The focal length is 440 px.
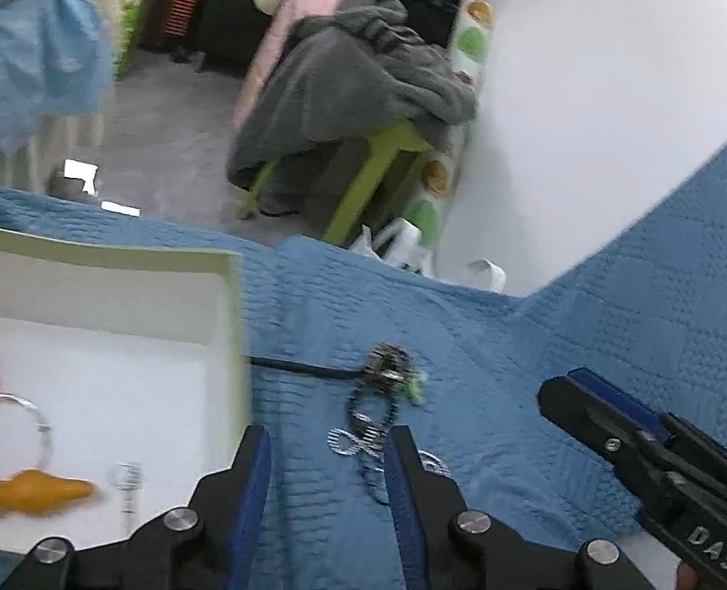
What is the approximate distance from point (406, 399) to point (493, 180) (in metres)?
0.645

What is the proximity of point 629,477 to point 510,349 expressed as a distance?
1.469ft

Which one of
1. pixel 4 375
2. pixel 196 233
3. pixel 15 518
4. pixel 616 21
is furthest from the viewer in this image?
pixel 616 21

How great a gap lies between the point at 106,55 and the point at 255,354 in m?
0.584

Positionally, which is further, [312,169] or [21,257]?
[312,169]

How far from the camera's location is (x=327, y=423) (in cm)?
34.5

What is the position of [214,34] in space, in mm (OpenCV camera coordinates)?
(-509, -953, 1313)

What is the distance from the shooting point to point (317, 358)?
37.6 cm

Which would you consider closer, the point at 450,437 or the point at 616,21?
the point at 450,437

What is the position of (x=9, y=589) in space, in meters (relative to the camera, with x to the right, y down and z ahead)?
(-0.061, 0.051, 0.044)

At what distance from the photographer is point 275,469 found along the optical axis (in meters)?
0.293

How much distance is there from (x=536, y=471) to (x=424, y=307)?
0.768 feet

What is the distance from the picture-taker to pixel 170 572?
58 millimetres

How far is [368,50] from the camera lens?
2.421ft

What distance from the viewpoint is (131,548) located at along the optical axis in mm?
62

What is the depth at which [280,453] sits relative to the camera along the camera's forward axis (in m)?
0.297

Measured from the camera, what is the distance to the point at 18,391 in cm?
23.2

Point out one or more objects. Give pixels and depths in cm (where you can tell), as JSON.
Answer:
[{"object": "small silver earring", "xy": [125, 480], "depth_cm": 23.8}, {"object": "blue quilt", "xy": [652, 312], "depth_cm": 44.3}, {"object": "orange gourd pendant", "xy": [30, 493], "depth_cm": 18.3}, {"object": "pale green box", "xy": [33, 247], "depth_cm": 20.2}, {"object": "silver ring", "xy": [2, 431]}, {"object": "white wall", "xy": [652, 35]}]
